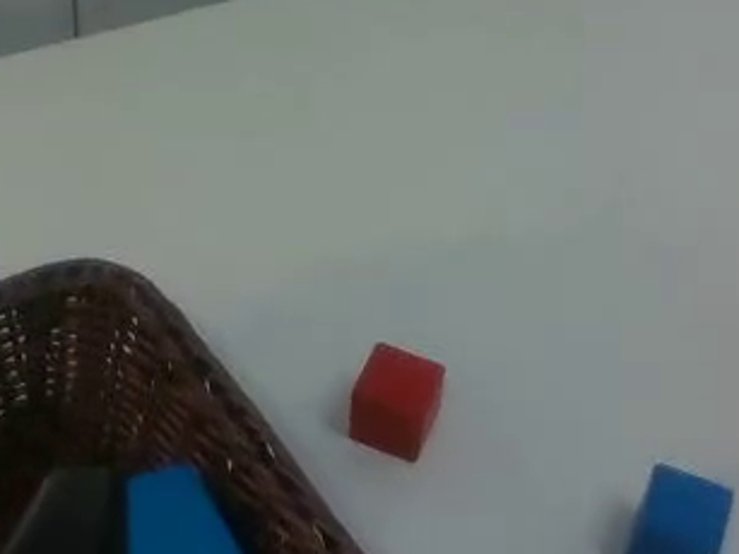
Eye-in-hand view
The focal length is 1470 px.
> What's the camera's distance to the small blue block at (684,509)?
0.523 meters
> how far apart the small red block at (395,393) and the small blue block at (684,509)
0.108 meters
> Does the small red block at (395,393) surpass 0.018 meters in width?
Yes
